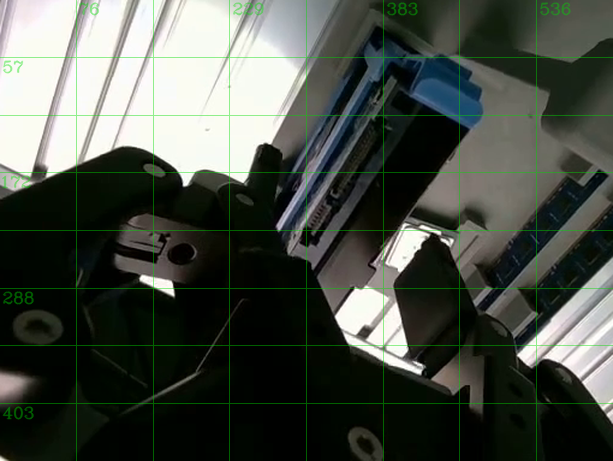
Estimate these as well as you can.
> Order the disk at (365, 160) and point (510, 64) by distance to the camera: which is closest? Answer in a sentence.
The disk at (365, 160) is closer.
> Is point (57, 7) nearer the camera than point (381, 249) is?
Nope
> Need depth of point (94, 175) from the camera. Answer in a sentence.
I'd estimate 9.3cm.
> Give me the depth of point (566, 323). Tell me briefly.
Roughly 32.6cm.
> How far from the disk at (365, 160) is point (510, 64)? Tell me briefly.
Approximately 9.2cm.
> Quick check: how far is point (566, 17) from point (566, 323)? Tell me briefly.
About 19.9cm, straight-line.
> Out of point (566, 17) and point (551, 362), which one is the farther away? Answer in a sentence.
Point (566, 17) is deeper.
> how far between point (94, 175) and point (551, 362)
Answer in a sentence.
I'd say 11.5cm.
